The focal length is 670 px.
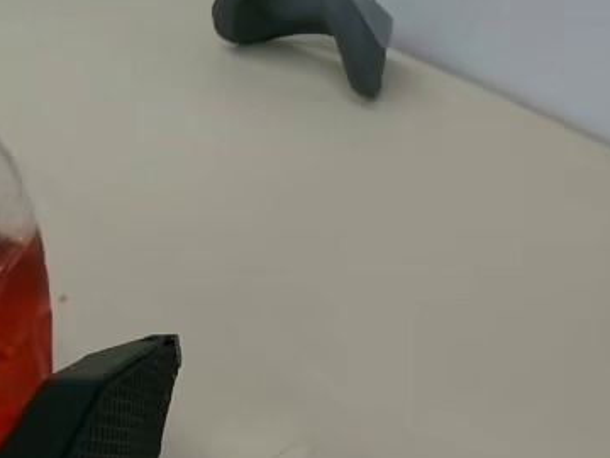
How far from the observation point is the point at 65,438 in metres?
0.07

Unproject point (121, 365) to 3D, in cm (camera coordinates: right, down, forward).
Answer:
(-2.3, 1.7, 8.2)

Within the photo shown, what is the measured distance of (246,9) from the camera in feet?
2.02

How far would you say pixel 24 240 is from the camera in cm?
17.8

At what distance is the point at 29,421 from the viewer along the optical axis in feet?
0.23

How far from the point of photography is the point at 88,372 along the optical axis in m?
0.08

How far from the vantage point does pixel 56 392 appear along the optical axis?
74mm

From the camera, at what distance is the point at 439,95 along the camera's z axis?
25.24 inches

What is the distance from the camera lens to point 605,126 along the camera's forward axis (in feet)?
1.92

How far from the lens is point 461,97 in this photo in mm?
640
